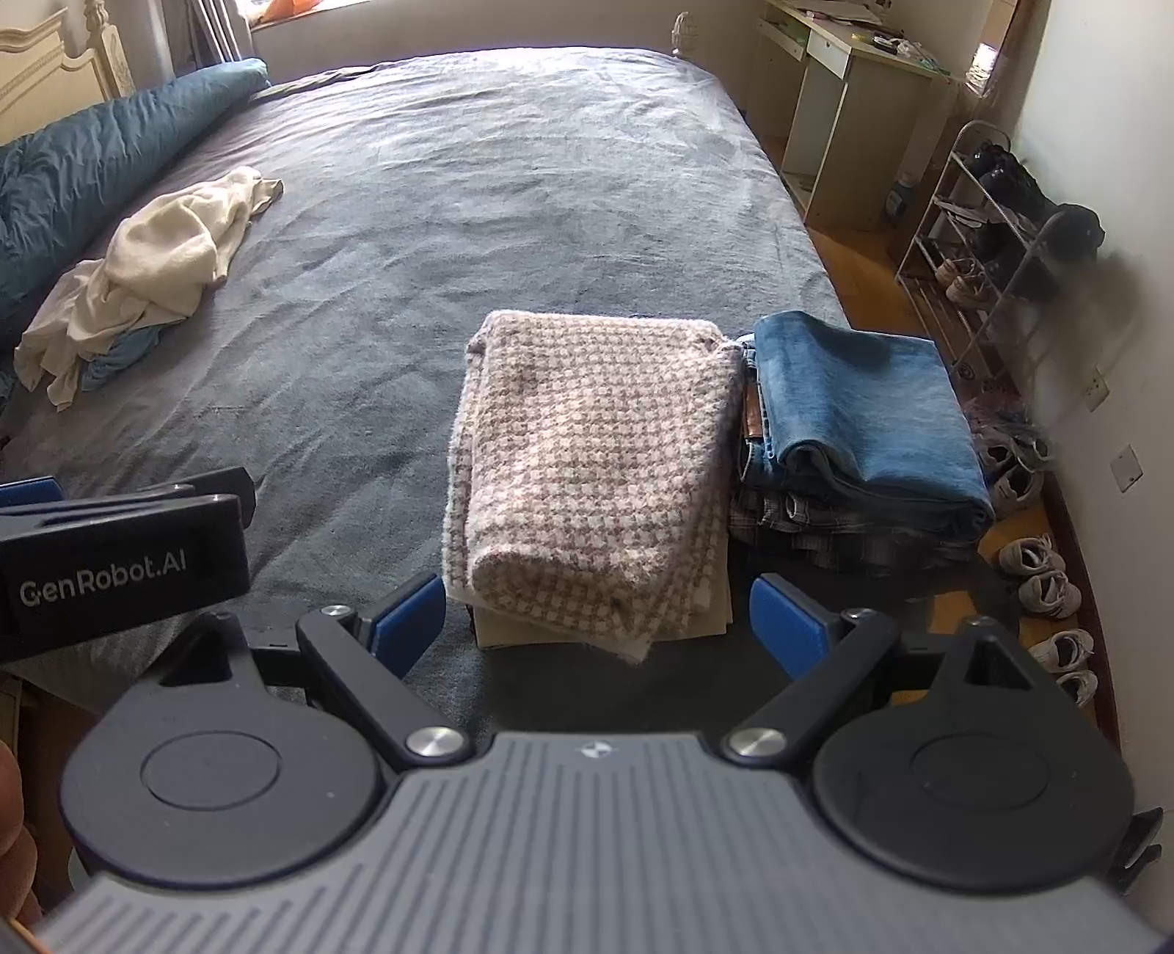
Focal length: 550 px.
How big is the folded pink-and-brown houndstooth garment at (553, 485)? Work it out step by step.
Real span ~ 23.2 cm
Endpoints: (448, 480), (730, 495)
Apparent span = sqrt((730 - 448)**2 + (495 - 480)**2) = 282 px
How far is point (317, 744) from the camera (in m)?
0.052
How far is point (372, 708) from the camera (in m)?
0.064
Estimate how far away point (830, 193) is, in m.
1.508
